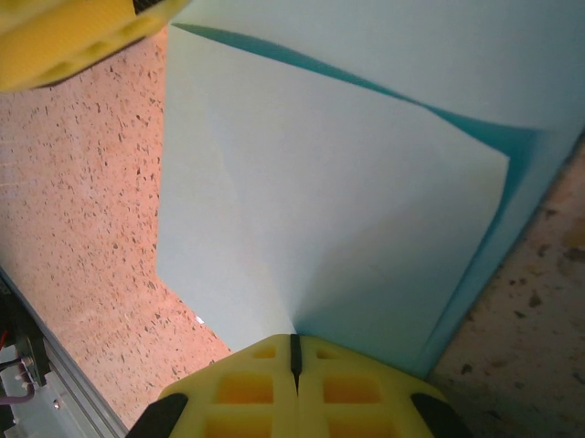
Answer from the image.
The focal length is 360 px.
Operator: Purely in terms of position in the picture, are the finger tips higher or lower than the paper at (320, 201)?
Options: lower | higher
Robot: lower
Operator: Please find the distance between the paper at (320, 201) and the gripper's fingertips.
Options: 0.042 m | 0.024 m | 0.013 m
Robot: 0.042 m
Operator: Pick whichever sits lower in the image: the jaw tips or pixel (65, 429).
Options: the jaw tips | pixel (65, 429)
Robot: pixel (65, 429)
